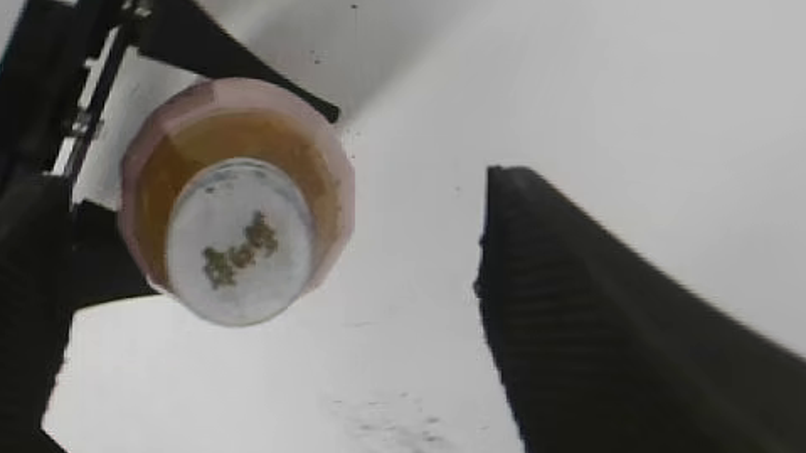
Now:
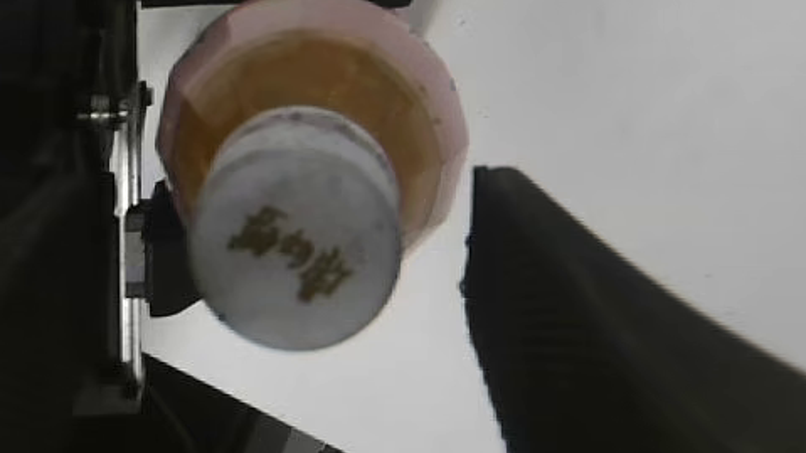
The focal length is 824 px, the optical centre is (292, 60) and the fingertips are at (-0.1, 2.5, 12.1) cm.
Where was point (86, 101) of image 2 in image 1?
[73, 112]
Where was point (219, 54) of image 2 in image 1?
[204, 109]
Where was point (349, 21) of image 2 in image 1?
[300, 116]
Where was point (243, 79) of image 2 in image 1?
[217, 132]
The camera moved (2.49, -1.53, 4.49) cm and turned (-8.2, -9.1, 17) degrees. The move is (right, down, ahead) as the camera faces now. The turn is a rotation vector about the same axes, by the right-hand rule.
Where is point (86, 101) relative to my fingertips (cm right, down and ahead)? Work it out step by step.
Same point in image 1: (73, 112)
Lens distortion: small
Without the rotation = (73, 112) rotated by (8.2, 9.1, -17) degrees = (214, 37)
Parallax in x = 214 - 86 = 128 px
Pixels from centre = 214 - 292 = -78 px
Depth = (focal length × move right - pixels from centre × move ahead) / parallax = (824 × 2.49 - (-78) × 4.49) / 128 = (2051.76 - (-350.22)) / 128 = 2401.98 / 128 = 18.8 cm
Right of the camera = (x - centre x) × depth / focal length = (86 - 292) × 18.8 / 824 = -4.7 cm
Down from the camera = (y - centre y) × depth / focal length = (101 - 60) × 18.8 / 824 = 0.9 cm
From the fingertips = (right, down, depth) - fingertips = (-4.7, 0.9, 18.8) - (-0.1, 2.5, 12.1) = (-4.6, -1.6, 6.7) cm
Between the fingers? no
